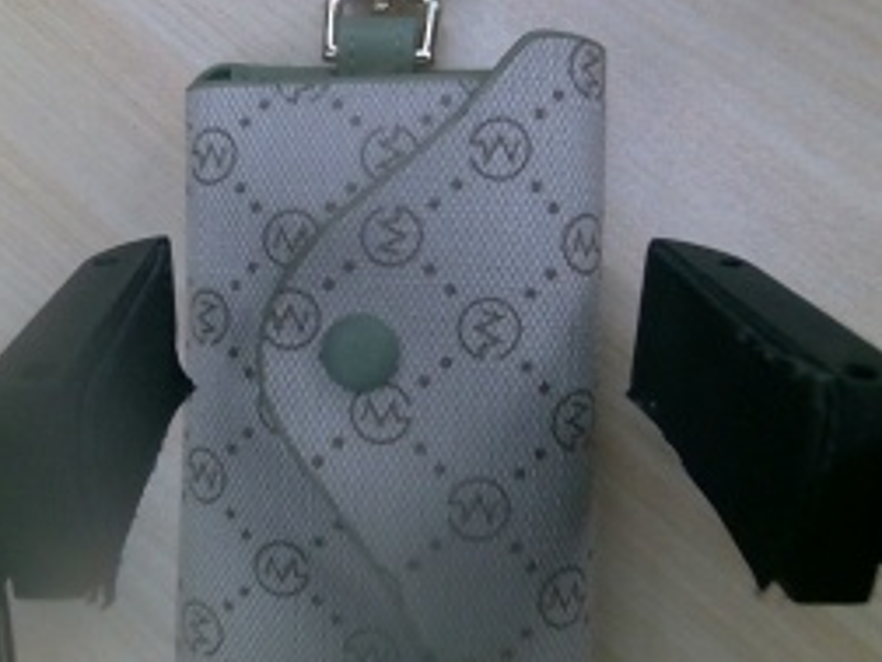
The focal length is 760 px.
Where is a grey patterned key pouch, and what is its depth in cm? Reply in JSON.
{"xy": [397, 187], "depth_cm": 10.3}
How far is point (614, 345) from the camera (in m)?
0.125
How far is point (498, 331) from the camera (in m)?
0.103
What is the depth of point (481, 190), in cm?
10.3
